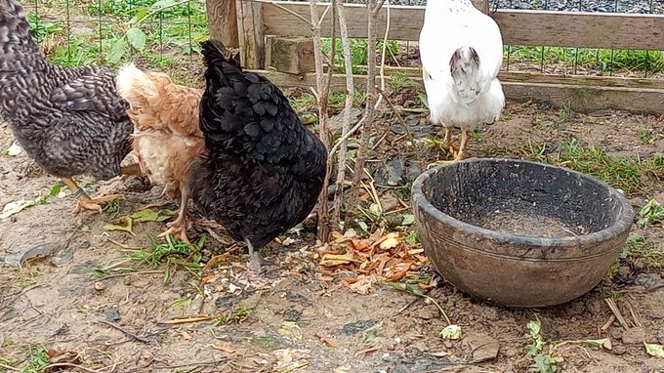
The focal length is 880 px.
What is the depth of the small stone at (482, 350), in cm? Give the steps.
Endpoints: (468, 346), (500, 346)
Real size ≈ 11.9 cm
Size in pixels = 500 - 468 = 32 px
Distance = focal length × real size / size in pixels = 880 × 11.9 / 32 = 327.2 cm
